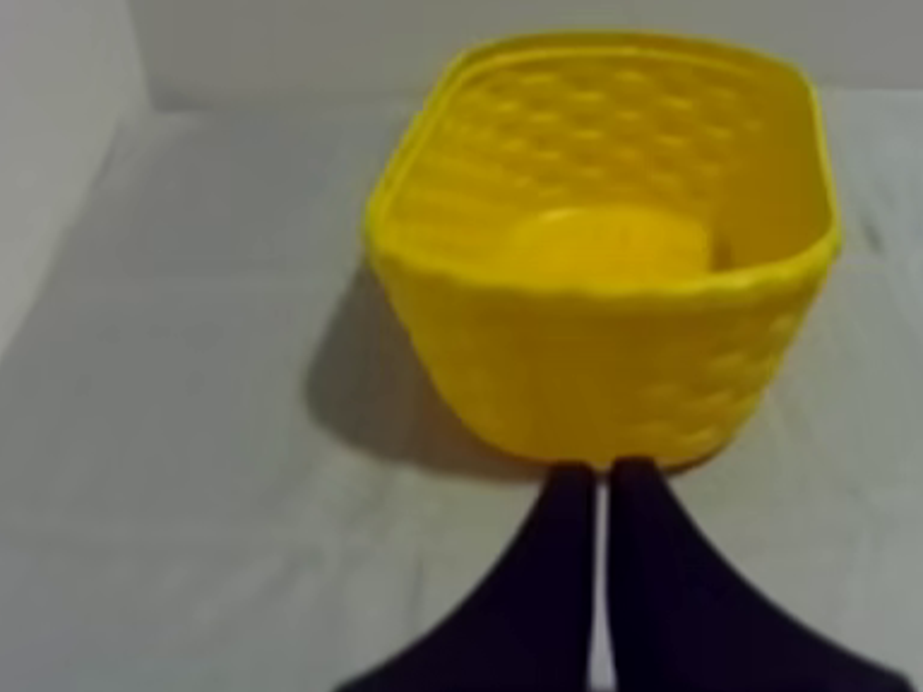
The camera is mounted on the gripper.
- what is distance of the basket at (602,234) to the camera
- 542 millimetres.
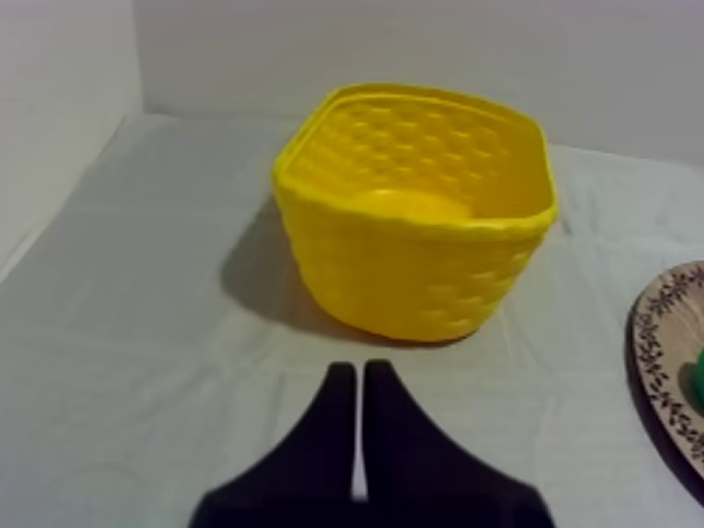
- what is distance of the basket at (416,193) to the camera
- 542 millimetres.
